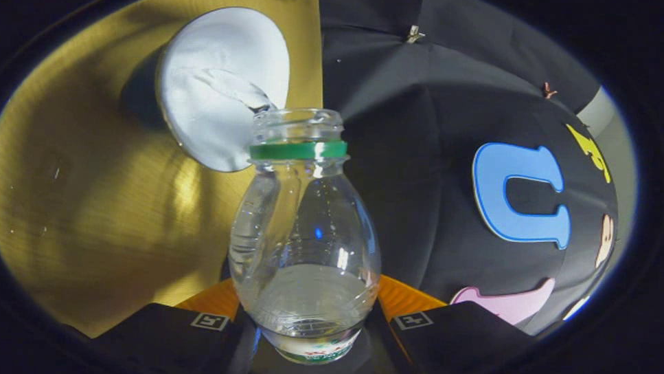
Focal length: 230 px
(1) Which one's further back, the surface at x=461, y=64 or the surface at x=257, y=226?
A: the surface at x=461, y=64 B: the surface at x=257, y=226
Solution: A
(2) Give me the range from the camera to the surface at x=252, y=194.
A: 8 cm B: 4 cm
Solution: A
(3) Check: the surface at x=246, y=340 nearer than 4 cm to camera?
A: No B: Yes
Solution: A
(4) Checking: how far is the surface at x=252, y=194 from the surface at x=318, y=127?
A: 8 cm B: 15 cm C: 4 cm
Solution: C
